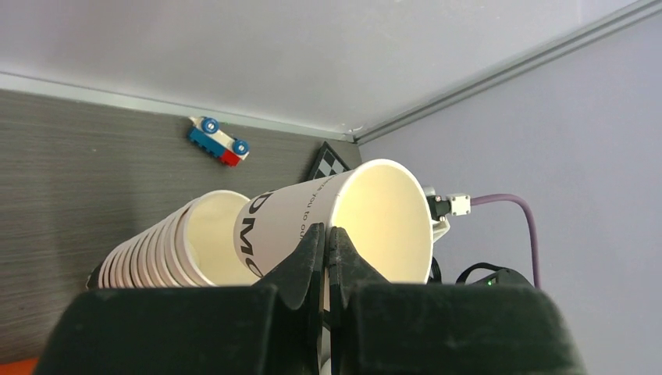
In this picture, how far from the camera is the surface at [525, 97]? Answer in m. 0.764
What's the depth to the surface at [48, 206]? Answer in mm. 415
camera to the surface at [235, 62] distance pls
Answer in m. 0.524
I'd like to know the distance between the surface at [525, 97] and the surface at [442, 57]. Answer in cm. 24.9
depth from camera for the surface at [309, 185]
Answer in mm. 175
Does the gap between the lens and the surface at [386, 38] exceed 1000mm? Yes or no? no
